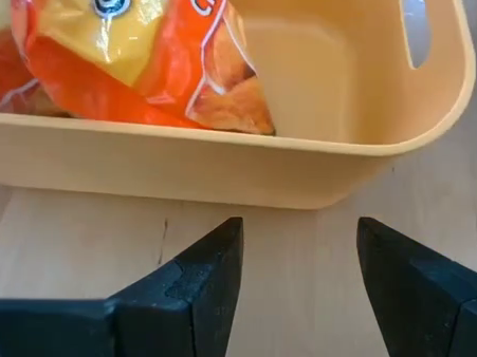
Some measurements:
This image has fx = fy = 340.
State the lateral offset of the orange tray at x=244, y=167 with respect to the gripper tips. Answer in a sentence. The left/right gap between the gripper fingers and the orange tray at x=244, y=167 measures 17 millimetres to the left.
